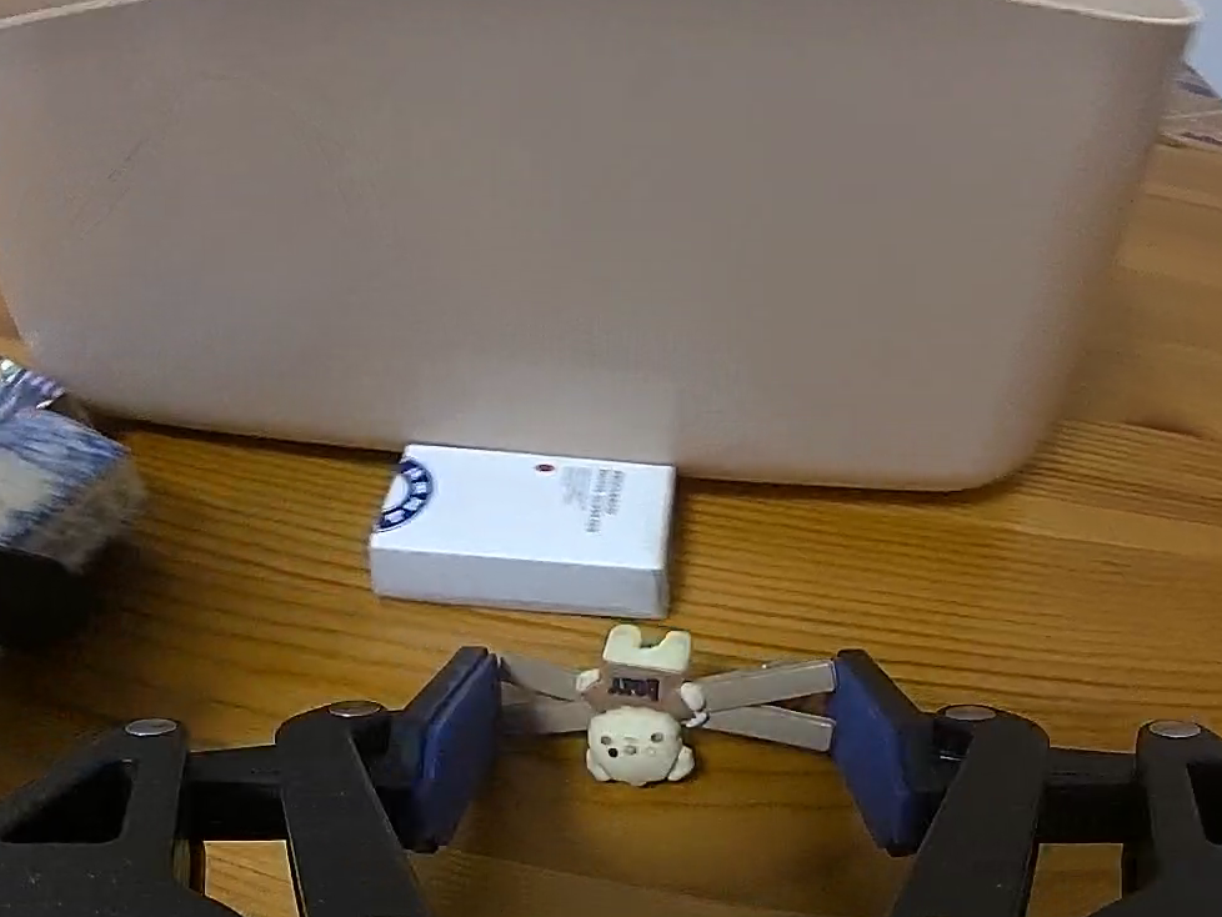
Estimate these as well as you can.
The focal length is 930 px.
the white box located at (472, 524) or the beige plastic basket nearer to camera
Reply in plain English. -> Between the white box located at (472, 524) and the beige plastic basket, the one closer to the camera is the beige plastic basket.
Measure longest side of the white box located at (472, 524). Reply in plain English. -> Measured end to end, the white box located at (472, 524) is approximately 6 centimetres.
